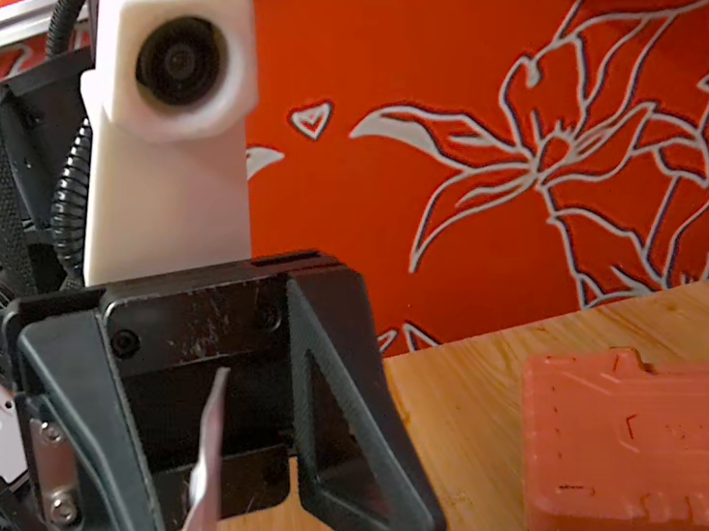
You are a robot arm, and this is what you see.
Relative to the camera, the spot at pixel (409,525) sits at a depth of 15 cm.
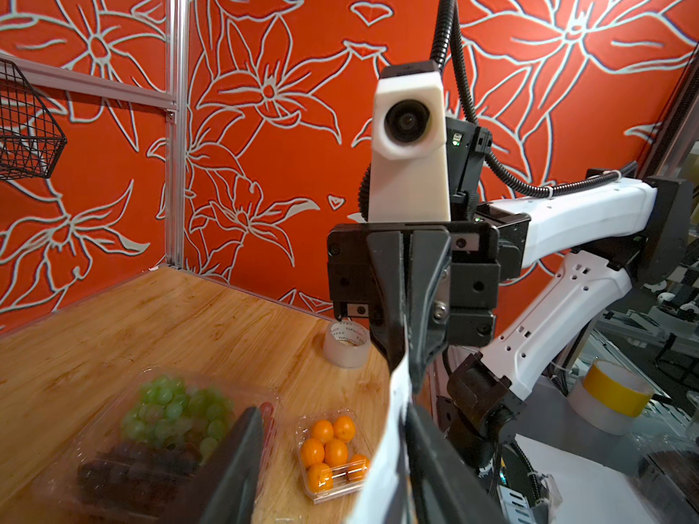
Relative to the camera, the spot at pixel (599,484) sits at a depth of 48 cm.
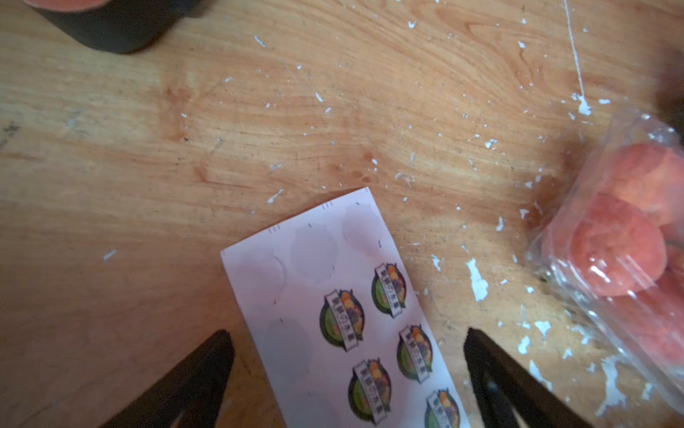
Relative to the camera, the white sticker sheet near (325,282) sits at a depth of 11 cm.
